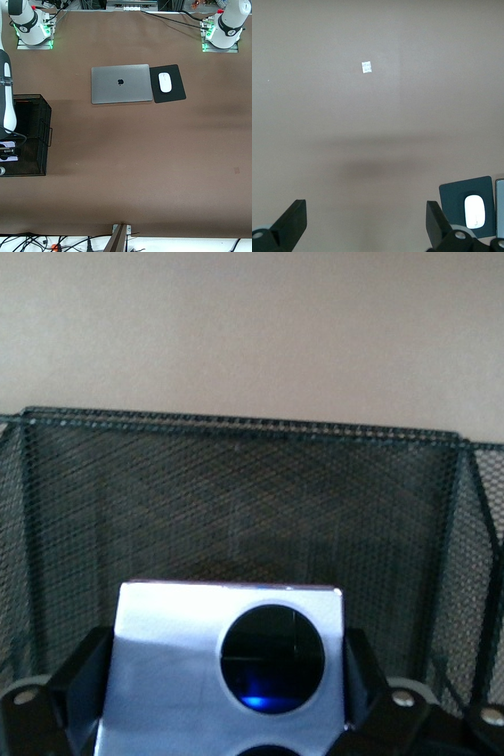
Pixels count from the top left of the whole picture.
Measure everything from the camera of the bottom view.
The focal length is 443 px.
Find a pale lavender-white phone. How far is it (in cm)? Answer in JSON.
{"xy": [227, 671], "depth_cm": 13.6}
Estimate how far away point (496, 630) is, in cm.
19.0
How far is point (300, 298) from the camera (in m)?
0.230
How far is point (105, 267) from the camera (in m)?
0.226
